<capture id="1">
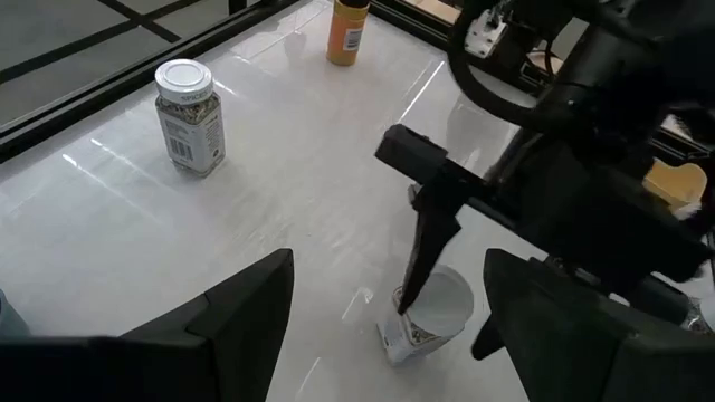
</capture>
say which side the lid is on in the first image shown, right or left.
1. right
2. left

2.

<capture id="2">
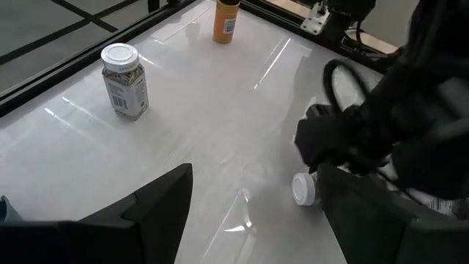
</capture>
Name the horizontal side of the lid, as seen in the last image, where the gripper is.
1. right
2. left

1.

